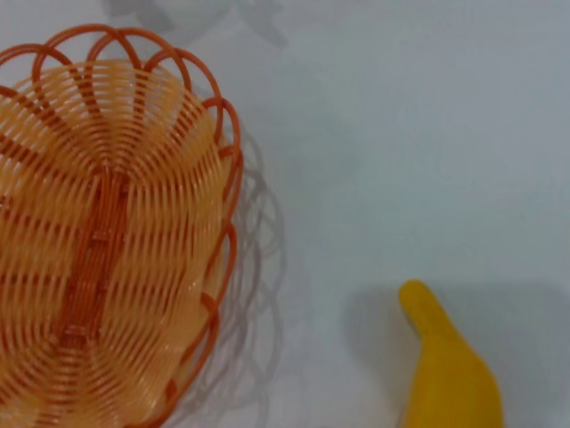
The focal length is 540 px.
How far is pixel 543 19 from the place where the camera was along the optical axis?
0.315 metres

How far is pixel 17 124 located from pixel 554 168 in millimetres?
254

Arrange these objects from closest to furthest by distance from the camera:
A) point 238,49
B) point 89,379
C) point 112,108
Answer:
point 89,379 → point 112,108 → point 238,49

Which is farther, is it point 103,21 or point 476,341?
point 103,21

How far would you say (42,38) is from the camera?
0.963 feet

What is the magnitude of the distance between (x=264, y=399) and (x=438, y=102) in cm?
17.4

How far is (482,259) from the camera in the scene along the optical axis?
0.246 meters

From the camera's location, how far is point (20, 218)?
9.17 inches

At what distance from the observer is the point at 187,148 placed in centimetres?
24.7

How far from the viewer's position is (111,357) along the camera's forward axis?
0.709 ft

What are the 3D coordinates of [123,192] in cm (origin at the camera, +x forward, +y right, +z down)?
(24.8, -7.7, -1.1)

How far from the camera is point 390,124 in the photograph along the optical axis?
10.95 inches

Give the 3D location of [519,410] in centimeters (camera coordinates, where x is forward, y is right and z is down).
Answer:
(21.7, 9.1, 7.8)

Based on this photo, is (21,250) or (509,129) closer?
(21,250)

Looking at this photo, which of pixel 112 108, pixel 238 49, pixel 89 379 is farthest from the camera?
pixel 238 49

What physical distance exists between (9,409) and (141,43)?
190 millimetres

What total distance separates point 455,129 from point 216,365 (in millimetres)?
165

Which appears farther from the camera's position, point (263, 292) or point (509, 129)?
point (509, 129)

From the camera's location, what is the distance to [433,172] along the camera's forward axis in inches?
10.47

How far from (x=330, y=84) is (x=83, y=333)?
17.2 cm

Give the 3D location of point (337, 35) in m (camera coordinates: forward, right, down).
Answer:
(0.304, 0.026, -0.101)

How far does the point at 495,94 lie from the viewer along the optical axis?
11.38 inches
